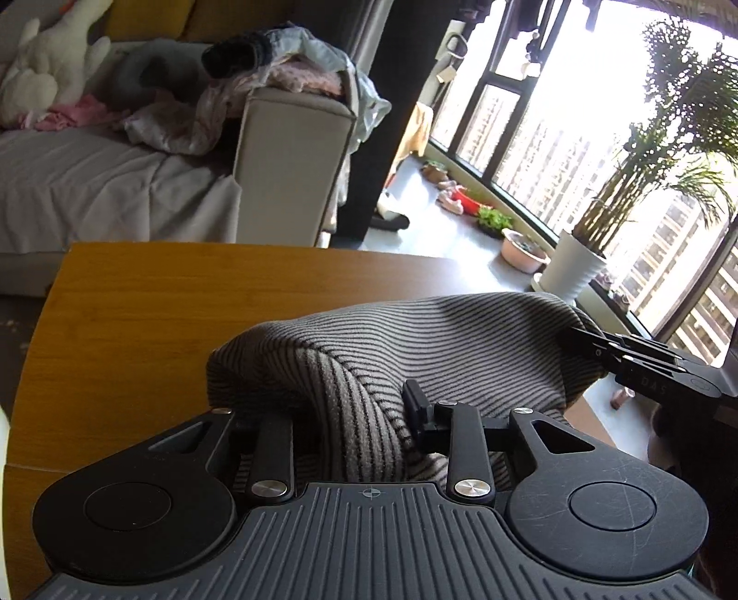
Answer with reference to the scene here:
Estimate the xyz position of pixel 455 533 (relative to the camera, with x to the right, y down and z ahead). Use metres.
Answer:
(0.015, 0.039, 0.048)

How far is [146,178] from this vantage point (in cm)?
60.3

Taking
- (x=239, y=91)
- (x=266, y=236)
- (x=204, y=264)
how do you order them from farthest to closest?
(x=266, y=236), (x=239, y=91), (x=204, y=264)

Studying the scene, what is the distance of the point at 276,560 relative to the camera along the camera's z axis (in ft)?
0.14

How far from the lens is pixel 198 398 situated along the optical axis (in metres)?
0.23

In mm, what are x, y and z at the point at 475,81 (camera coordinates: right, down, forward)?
(1086, -2282, 2873)

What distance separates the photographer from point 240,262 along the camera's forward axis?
0.36m

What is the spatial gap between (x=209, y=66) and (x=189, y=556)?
34.21 inches

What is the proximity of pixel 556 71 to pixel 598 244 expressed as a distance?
1614 mm

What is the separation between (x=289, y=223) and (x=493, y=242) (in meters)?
1.82

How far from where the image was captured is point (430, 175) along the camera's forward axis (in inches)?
116.49

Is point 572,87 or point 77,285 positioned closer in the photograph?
point 77,285

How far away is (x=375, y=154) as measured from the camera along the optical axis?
1256 millimetres

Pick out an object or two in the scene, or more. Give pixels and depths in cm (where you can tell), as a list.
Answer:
- striped garment (415,341)
- wooden table (138,323): 25.2 cm

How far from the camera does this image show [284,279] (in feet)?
1.19

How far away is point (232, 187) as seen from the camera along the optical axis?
2.205 feet

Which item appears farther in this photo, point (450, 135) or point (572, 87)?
point (450, 135)

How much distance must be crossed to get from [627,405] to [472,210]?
1.73m
